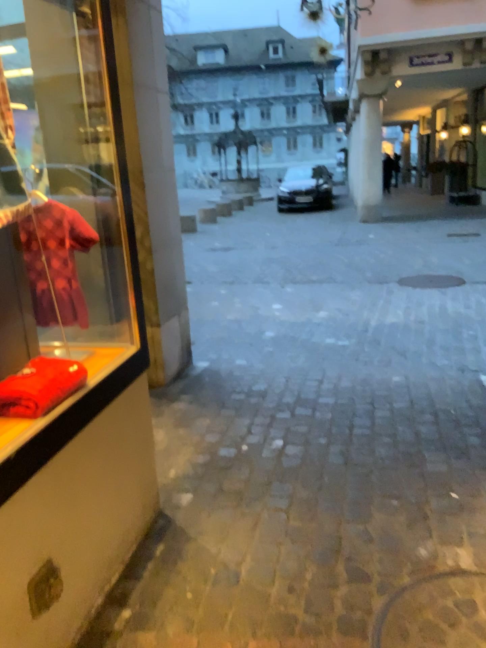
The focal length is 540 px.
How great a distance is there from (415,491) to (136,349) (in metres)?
1.23

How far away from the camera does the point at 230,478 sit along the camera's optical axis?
7.62ft

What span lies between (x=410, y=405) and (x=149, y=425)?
1542 millimetres

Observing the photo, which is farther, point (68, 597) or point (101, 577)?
point (101, 577)

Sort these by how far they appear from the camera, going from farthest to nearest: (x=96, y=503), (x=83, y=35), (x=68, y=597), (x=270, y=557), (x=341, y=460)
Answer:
(x=83, y=35)
(x=341, y=460)
(x=270, y=557)
(x=96, y=503)
(x=68, y=597)

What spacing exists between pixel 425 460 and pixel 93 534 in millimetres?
1441

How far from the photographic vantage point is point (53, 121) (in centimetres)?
308

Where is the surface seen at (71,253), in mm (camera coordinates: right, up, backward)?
(-621, 232, -1969)

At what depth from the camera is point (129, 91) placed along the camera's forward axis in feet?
9.52

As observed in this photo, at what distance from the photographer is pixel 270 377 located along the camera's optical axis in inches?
135

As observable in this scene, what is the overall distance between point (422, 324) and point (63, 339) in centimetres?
322

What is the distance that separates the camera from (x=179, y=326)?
3572mm

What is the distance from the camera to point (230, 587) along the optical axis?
1.72m

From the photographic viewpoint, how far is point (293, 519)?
6.66 feet

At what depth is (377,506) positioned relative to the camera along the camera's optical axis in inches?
81.6

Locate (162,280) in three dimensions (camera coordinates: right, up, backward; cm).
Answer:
(-54, 24, -364)

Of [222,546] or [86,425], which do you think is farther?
[222,546]

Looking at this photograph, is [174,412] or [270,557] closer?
[270,557]

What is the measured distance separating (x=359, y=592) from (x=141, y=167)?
89.6 inches

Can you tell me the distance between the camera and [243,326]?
4590 millimetres

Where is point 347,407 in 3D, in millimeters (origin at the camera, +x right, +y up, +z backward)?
(571, -494, -2951)

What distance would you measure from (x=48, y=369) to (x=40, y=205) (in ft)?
1.79

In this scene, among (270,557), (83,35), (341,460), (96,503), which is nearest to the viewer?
(96,503)
